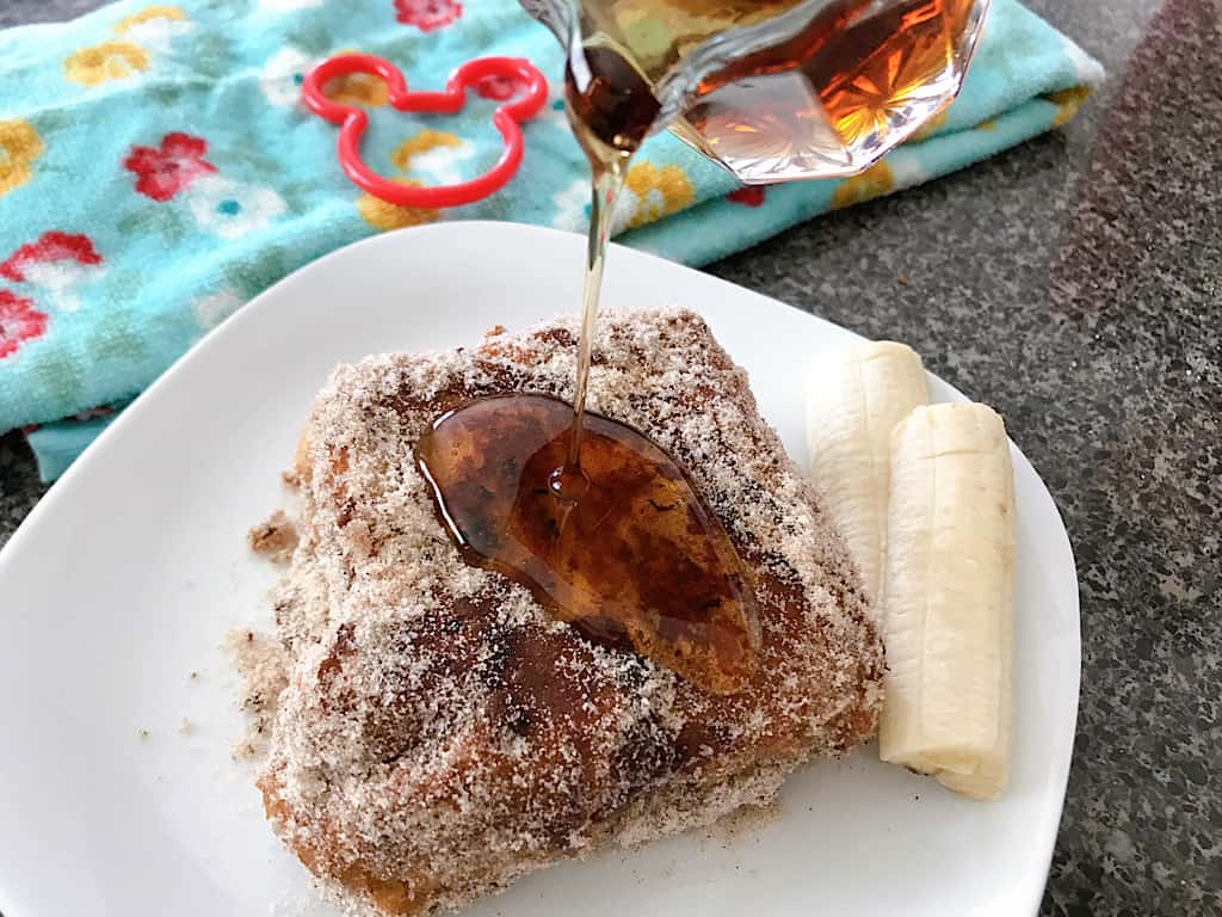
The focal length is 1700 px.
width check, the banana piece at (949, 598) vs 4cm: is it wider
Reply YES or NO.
NO
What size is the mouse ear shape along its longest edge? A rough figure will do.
7cm
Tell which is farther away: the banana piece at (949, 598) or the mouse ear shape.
the mouse ear shape
